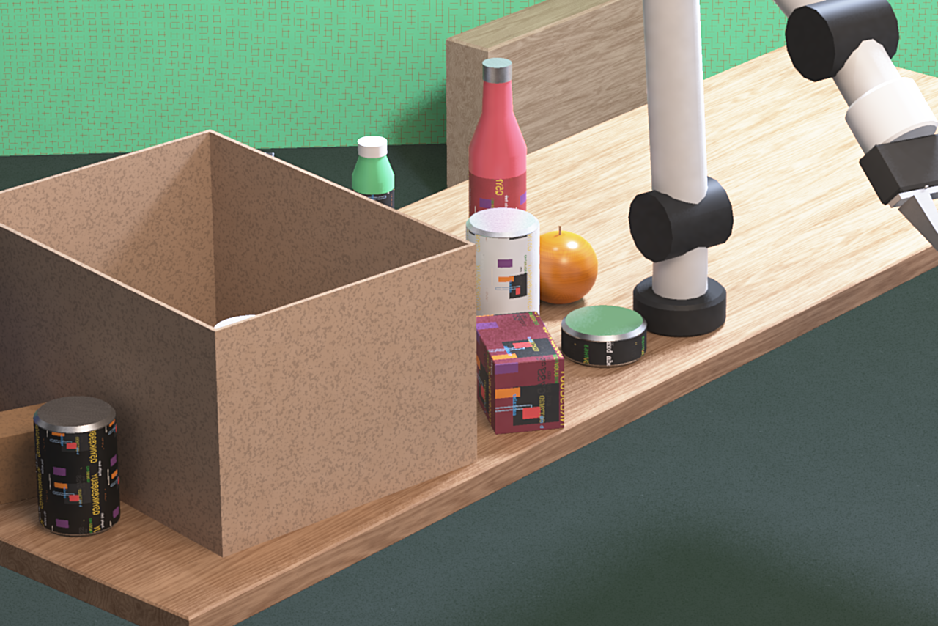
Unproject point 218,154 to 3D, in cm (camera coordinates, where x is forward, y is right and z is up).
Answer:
(384.5, -24.6, 15.6)

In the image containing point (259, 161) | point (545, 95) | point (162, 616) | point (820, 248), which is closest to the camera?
point (162, 616)

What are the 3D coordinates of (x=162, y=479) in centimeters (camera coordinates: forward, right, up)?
(352.4, -27.7, -15.0)

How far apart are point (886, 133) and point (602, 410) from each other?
1.349 ft

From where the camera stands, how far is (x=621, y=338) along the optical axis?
384.3 cm

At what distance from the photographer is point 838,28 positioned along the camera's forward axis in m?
3.592

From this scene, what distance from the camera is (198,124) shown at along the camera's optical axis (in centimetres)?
656.5

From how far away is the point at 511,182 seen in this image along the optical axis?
13.181 ft

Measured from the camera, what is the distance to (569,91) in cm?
634.3

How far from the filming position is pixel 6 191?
3703mm

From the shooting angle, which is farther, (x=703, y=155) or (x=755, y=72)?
(x=755, y=72)

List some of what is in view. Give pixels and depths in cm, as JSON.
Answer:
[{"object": "can", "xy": [77, 466], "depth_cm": 348.8}]

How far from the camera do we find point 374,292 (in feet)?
11.508

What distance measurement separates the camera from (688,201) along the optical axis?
3885 millimetres

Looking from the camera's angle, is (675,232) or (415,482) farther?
(675,232)

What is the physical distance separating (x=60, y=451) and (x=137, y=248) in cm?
39.6

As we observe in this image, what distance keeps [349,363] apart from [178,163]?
41.3cm

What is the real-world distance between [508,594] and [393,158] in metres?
1.594
